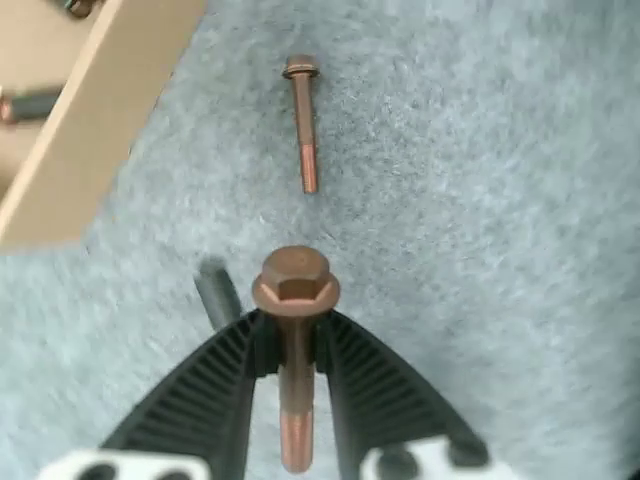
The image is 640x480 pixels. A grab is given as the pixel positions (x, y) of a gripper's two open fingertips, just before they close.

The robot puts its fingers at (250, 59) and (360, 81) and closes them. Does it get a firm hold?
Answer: Yes

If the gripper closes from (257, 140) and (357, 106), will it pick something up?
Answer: Yes

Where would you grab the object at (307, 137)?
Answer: [[278, 128], [335, 127]]

